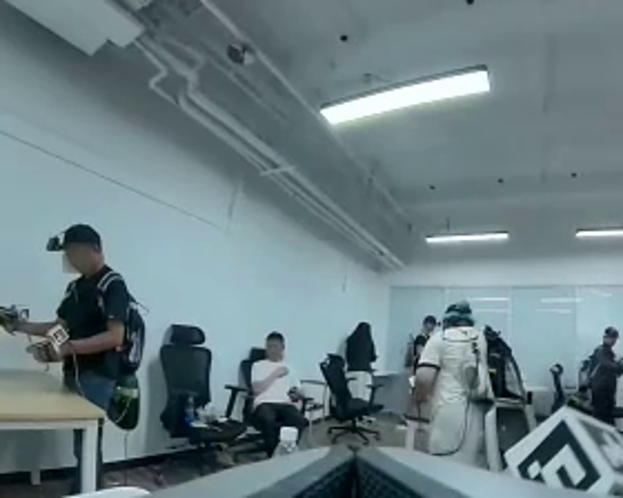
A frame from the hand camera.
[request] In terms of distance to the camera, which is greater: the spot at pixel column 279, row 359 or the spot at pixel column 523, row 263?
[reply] The spot at pixel column 523, row 263
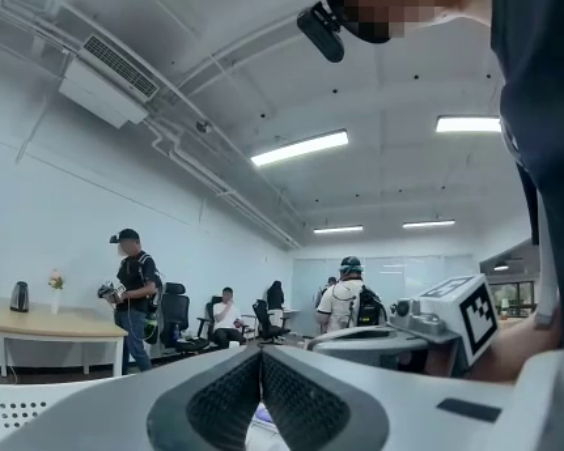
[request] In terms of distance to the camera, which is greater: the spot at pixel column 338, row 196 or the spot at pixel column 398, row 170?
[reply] The spot at pixel column 338, row 196
